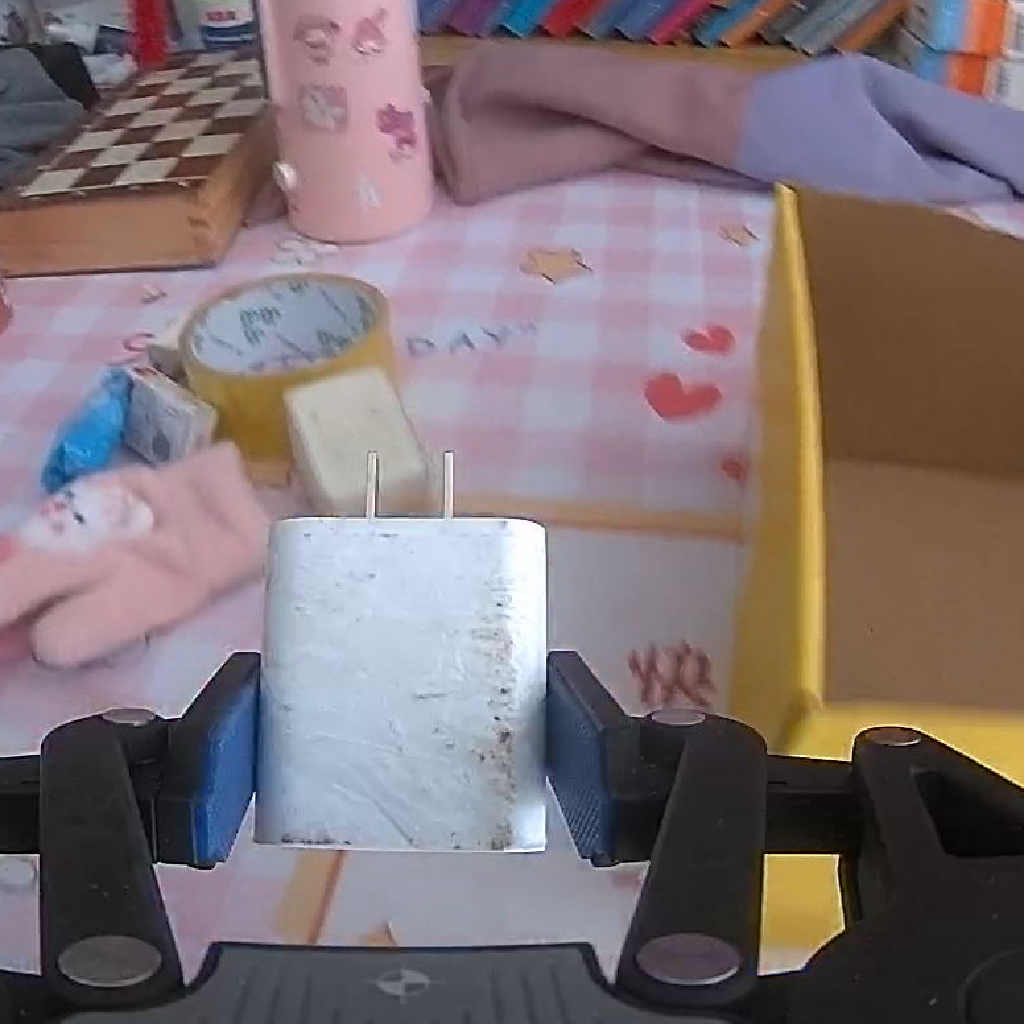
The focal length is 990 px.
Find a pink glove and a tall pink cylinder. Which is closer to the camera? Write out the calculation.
Pink glove: at (126, 553), depth ≈ 34.0 cm
Tall pink cylinder: at (338, 5), depth ≈ 46.5 cm
Compare the depths: 34.0 < 46.5
Closer to the camera: pink glove
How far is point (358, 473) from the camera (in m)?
0.356
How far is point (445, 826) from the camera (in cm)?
11.9
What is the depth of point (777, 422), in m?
0.265
